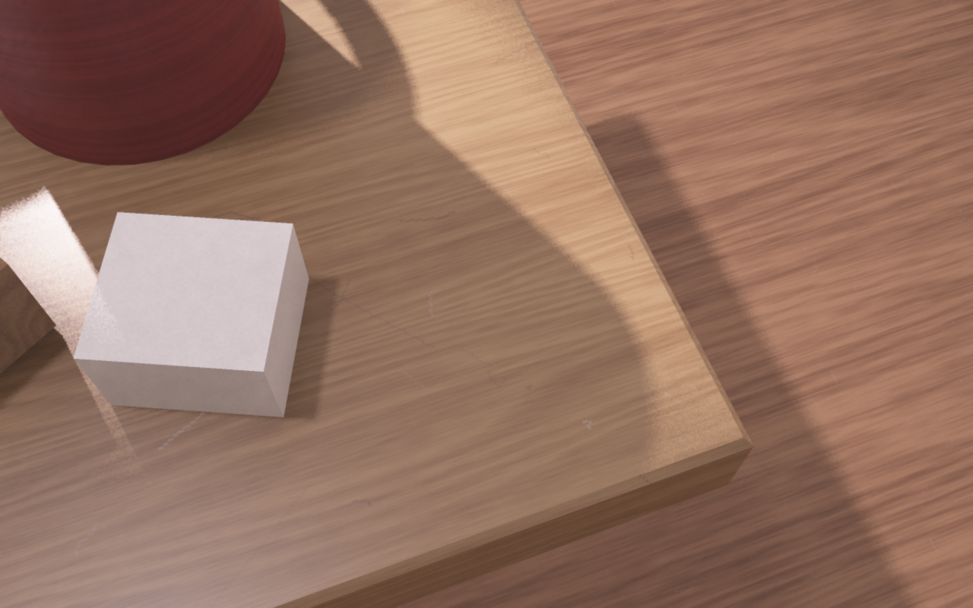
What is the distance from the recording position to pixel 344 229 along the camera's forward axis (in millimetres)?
240

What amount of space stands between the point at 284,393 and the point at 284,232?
0.04 meters

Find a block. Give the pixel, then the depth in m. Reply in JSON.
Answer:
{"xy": [195, 315], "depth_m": 0.202}

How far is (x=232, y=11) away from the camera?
0.23m

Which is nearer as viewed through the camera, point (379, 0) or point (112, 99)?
point (112, 99)

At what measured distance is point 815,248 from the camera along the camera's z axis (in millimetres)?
998

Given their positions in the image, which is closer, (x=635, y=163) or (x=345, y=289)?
(x=345, y=289)

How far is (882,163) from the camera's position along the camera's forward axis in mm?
1050

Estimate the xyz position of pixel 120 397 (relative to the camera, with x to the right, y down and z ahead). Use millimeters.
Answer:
(-78, 20, 213)

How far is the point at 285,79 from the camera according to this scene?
263 millimetres

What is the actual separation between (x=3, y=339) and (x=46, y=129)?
0.06 m

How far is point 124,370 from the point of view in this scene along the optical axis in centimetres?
20.0

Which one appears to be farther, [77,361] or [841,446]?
[841,446]

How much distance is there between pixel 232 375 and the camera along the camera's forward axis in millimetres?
199

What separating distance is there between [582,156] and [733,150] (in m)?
0.85

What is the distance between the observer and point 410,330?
227 millimetres

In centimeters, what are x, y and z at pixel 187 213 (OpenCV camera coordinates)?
(-7.3, -2.2, 24.2)

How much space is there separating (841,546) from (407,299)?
730 mm
